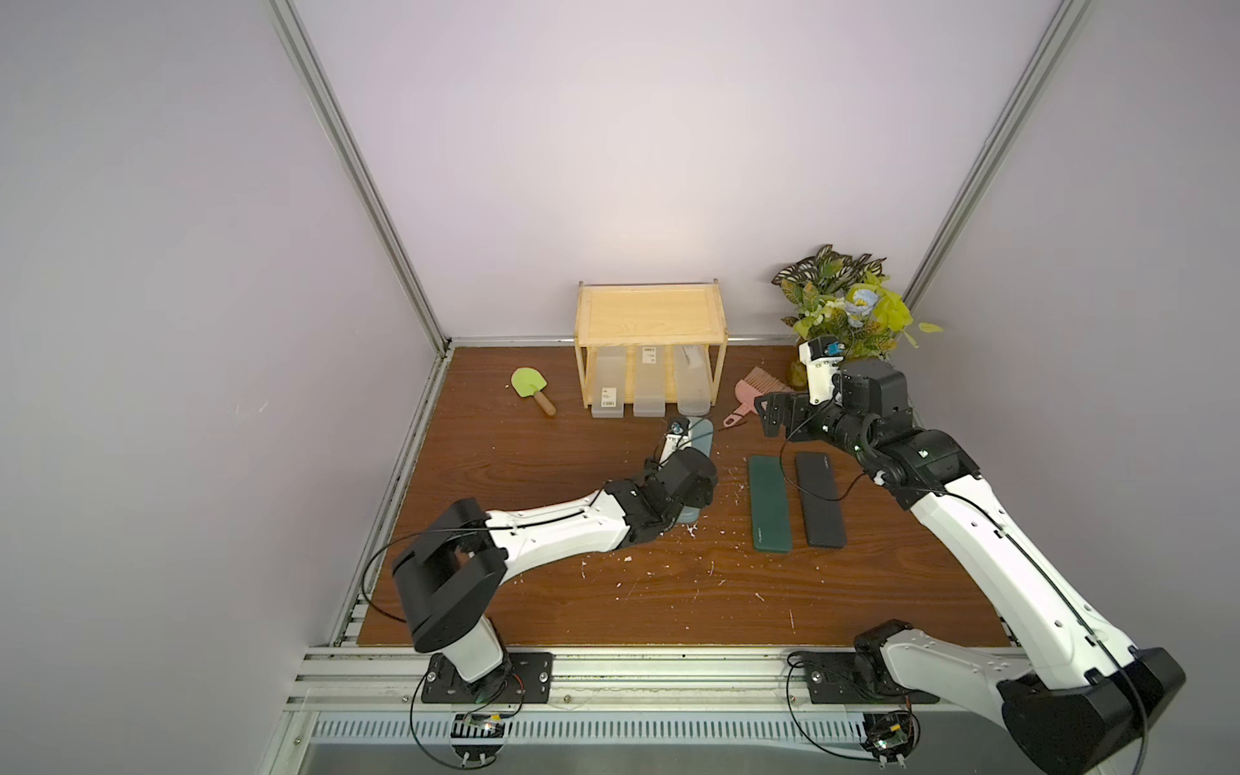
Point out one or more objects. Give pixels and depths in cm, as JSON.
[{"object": "clear middle pencil case", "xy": [649, 363], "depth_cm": 113.4}, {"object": "dark green pencil case", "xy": [770, 513], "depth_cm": 90.3}, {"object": "clear rounded pencil case", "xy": [692, 363], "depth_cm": 114.6}]
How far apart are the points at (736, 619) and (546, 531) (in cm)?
47.9
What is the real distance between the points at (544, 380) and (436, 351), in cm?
34.3
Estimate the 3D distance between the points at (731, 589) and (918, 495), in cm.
45.5
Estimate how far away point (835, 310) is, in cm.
96.1
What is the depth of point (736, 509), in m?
0.937
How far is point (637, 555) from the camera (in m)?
0.879
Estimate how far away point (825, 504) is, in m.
0.928
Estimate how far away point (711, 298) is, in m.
1.024
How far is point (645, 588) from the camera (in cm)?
84.0
